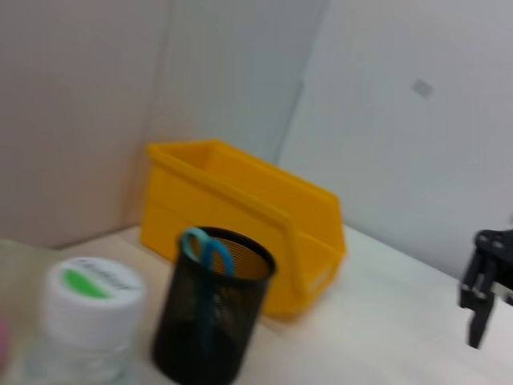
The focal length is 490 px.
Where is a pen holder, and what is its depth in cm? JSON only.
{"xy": [211, 312], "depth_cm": 36.2}
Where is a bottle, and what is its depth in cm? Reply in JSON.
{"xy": [93, 296], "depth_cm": 15.7}
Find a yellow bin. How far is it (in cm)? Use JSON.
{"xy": [205, 184], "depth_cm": 50.5}
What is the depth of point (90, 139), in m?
0.490
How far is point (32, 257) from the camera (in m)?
0.388
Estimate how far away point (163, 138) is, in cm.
59.2
